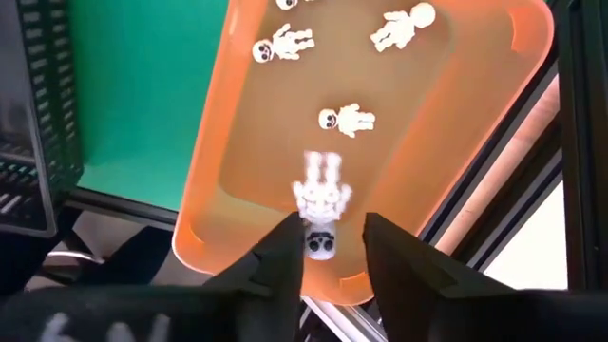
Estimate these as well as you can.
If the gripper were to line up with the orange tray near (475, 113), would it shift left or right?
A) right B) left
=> A
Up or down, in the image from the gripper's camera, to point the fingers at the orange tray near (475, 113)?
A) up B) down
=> A
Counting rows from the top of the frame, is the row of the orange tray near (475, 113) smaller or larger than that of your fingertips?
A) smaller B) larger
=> A
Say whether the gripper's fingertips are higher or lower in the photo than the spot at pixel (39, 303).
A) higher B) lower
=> A
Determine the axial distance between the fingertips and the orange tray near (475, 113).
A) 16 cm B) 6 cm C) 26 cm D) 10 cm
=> B
